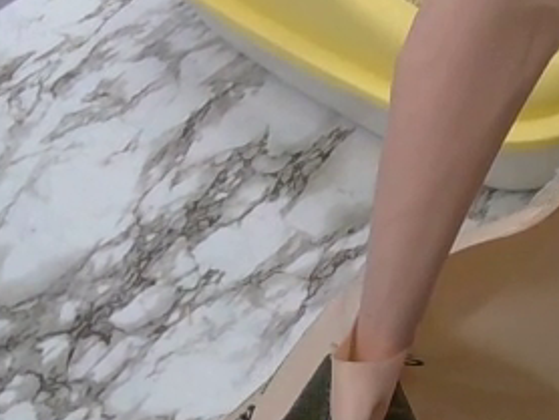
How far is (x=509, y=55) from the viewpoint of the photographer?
0.09 meters

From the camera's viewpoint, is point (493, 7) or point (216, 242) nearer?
point (493, 7)

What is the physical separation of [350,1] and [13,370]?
0.916ft

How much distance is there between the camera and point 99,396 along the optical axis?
0.44 m

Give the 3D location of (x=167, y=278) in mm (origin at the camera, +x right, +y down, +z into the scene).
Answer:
(-64, 41, 473)

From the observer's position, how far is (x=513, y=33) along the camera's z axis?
0.09 meters

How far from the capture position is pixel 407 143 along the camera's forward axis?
3.78 inches

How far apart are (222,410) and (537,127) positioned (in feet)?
0.70

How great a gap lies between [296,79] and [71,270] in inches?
7.08

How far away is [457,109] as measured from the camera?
0.09m

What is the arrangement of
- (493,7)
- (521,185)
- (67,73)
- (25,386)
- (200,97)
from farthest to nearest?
1. (67,73)
2. (200,97)
3. (25,386)
4. (521,185)
5. (493,7)

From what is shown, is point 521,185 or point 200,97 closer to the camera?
point 521,185

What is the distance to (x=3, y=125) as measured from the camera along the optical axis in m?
0.60

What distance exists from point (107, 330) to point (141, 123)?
159 millimetres

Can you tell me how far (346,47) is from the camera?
40.6 cm

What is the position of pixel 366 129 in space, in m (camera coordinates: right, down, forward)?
(0.055, -0.050, 0.495)

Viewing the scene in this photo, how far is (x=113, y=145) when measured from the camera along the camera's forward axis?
554mm

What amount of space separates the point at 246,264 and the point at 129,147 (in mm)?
138

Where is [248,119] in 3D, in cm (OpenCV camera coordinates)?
(-1.9, -5.9, 53.2)

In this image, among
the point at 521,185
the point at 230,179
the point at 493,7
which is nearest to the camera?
the point at 493,7

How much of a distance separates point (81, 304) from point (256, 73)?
194 millimetres

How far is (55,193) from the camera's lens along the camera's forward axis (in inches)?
21.38

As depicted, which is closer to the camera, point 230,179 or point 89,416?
point 89,416
